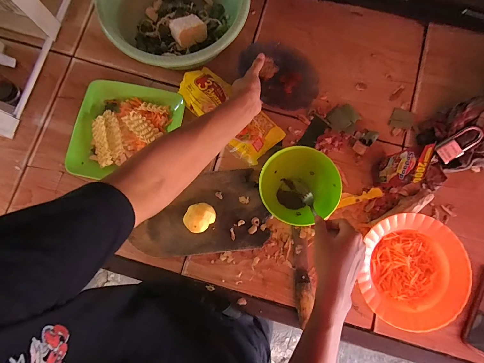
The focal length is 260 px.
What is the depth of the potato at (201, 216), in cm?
51.6
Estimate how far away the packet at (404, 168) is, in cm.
51.6
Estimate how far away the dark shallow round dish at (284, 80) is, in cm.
58.0
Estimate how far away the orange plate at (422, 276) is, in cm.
51.1
